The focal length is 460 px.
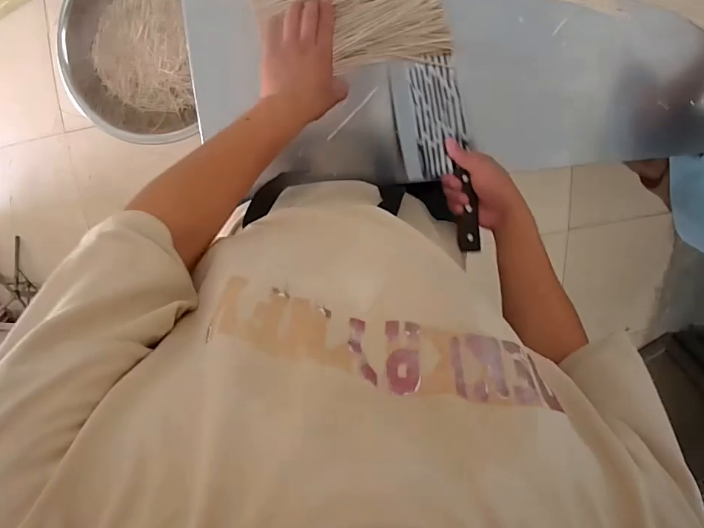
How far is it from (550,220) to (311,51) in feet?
4.44

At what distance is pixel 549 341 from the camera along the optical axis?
1.614 feet

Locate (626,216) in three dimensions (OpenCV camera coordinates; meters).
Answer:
(1.078, -0.145, 1.548)

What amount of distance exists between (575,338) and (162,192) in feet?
1.52

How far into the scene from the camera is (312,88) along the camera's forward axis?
0.50 meters

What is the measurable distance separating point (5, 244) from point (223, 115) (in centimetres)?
151.2

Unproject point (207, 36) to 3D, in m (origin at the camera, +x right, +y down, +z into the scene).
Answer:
(-0.200, -0.309, 0.549)

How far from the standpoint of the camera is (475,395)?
0.27 m

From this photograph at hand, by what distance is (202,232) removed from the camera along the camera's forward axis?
0.40 meters

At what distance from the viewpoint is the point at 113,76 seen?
1.19 meters

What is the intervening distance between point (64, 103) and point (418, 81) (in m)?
1.34

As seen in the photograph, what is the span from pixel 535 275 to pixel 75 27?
5.086 feet

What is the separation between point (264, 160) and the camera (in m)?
0.46

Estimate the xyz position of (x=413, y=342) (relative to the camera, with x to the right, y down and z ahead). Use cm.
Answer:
(4.2, 5.4, 30.6)

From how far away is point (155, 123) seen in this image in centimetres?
133.3

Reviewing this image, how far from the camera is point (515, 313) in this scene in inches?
20.84

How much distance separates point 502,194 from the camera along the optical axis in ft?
1.82

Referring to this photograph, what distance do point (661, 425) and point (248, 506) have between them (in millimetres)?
331
